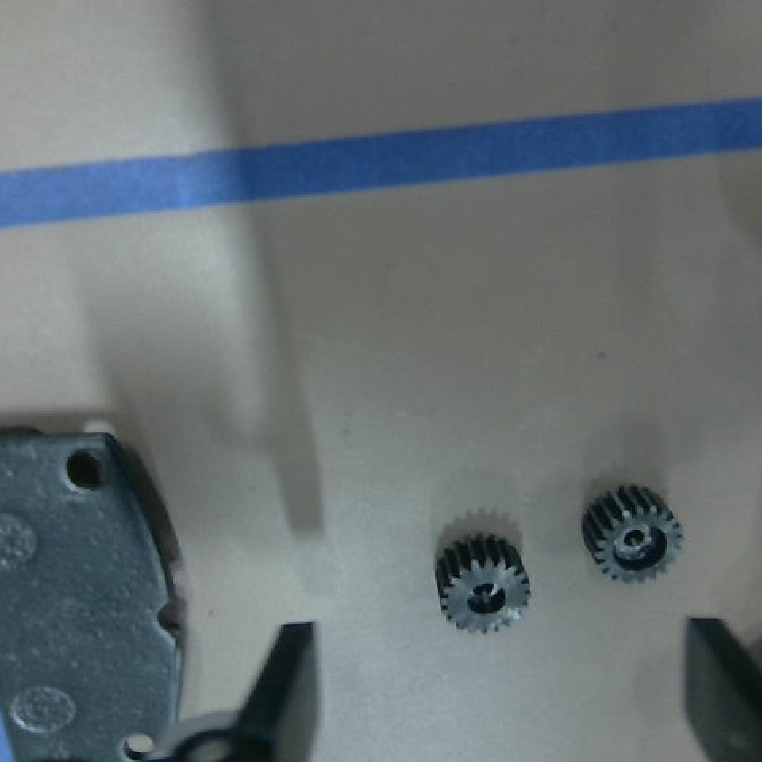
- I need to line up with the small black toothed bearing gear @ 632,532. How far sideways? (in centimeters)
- About 3.3 cm to the right, I think.
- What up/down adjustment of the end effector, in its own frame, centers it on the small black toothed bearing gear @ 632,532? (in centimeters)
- Shift 2.1 cm up.
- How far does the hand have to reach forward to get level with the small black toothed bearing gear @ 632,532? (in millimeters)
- About 14 mm along the axis.
